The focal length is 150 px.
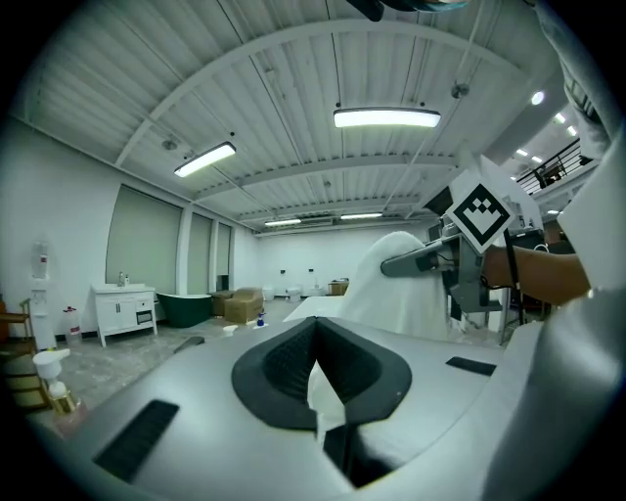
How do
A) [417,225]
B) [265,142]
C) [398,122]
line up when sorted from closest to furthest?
1. [398,122]
2. [265,142]
3. [417,225]

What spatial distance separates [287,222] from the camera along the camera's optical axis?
4583 millimetres

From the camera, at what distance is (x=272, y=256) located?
17.474 feet

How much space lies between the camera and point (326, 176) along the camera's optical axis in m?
2.819

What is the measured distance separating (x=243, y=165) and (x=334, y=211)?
3116mm

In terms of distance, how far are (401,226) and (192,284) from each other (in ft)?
21.458

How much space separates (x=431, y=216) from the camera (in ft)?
14.019

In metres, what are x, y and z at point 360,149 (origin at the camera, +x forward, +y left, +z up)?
(2.056, -0.748, 1.540)

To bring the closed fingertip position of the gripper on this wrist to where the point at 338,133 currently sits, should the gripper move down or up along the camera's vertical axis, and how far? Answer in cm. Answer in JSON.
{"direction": "up", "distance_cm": 161.1}

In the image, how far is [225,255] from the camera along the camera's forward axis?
4.367 m

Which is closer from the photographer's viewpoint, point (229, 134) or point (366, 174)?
point (229, 134)

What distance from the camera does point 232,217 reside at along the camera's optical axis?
4309 mm

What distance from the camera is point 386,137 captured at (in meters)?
1.753

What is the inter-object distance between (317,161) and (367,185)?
4.636ft

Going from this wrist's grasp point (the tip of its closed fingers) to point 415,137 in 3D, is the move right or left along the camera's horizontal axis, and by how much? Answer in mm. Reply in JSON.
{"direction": "right", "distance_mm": 1514}

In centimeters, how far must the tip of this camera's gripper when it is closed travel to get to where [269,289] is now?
549.0

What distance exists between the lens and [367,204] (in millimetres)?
3801

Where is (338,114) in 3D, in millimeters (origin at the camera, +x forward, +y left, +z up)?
(1176, -253, 1301)

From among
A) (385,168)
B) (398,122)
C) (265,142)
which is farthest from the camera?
(385,168)

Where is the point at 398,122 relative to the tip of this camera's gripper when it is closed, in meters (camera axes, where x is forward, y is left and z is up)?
(1.068, -0.901, 1.370)

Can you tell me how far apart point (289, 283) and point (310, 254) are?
1.271 m

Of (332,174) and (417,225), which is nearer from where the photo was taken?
(332,174)

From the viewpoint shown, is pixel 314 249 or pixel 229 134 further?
pixel 314 249

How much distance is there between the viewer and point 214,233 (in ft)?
12.476

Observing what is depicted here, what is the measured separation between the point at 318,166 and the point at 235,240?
367.5cm

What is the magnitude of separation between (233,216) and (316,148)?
11.651ft

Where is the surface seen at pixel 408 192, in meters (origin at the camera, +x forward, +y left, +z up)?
(3.384, -2.493, 1.411)
